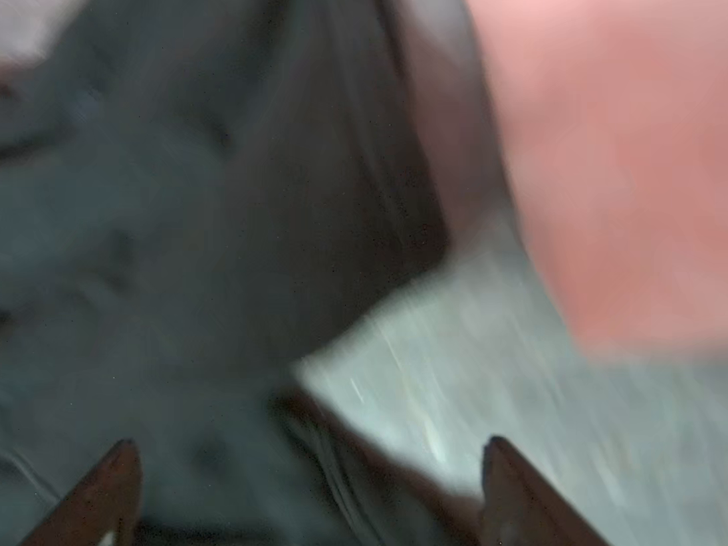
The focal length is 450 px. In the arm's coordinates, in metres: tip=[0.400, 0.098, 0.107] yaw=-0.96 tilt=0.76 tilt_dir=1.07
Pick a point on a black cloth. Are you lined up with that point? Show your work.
Black cloth: at (73, 255)
Going straight down, the gripper lands at: (389, 392)
Offset right in the image ≈ -0.148 m
Offset up in the image ≈ 0.055 m
Image right, in the arm's axes = (cos(yaw), sin(yaw)) = (cos(-0.96), sin(-0.96)) = (0.574, -0.819)
Image up, in the arm's axes = (-sin(yaw), cos(yaw)) = (0.819, 0.574)
Move = offset right · image right + offset up · image up = -0.148 · (0.574, -0.819) + 0.055 · (0.819, 0.574) = (-0.040, 0.153) m
New position = tip + move = (0.400, 0.098) + (-0.040, 0.153) = (0.360, 0.251) m
Length of the move = √((-0.040)² + 0.153²) = 0.158 m
Lined up (within 0.02 m)? 0.158 ≥ 0.02, so no
